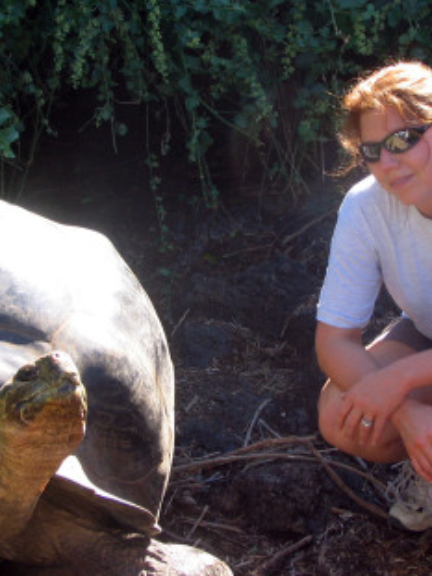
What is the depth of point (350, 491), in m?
2.728
